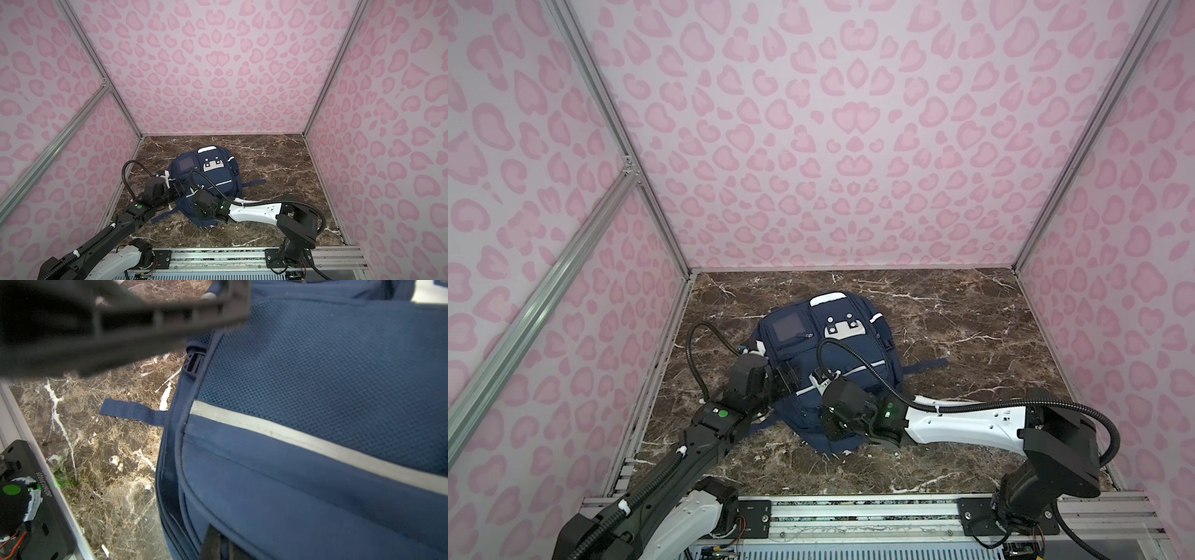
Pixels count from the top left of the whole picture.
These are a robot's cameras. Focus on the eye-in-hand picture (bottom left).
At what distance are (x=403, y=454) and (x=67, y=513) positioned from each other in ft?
1.097

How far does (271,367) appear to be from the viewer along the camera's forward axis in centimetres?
9.8

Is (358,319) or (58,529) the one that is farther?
(58,529)

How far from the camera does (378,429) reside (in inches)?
2.94

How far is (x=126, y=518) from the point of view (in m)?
0.194

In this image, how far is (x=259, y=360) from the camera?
10.2cm

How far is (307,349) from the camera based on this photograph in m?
0.096

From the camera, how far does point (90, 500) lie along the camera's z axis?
209mm

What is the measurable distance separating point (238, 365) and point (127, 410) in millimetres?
203

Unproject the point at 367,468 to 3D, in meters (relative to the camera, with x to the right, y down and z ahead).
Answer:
(0.066, 0.021, 0.071)

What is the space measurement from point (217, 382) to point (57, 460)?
0.955 feet

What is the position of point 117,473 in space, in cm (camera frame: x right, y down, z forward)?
(-14.2, 6.7, 21.3)

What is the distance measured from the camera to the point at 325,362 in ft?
0.299

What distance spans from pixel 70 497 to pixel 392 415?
33.8 centimetres

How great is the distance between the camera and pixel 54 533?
0.636ft

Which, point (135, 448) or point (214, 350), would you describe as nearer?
point (214, 350)

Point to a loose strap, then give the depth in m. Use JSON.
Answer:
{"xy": [133, 412], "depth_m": 0.233}

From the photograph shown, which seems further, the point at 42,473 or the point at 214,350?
the point at 42,473
